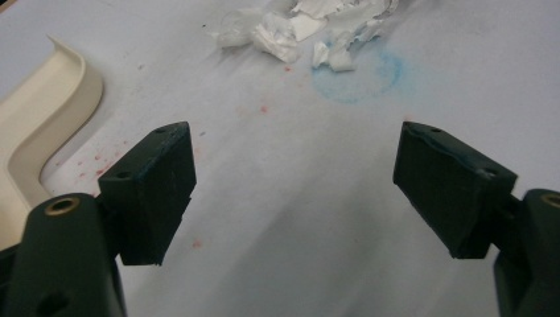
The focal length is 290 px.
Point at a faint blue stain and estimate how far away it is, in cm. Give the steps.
Pixel: (353, 87)
Edge pixels: (323, 95), (399, 58)
Apparent size = sqrt((399 - 323)^2 + (95 - 58)^2) = 85 px
Physical size: about 4.3 cm
Distance = focal length * physical size / apparent size = 290 * 4.3 / 85 = 14.7 cm
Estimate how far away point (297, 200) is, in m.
0.12
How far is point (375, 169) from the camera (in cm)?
12.1
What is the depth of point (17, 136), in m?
0.19
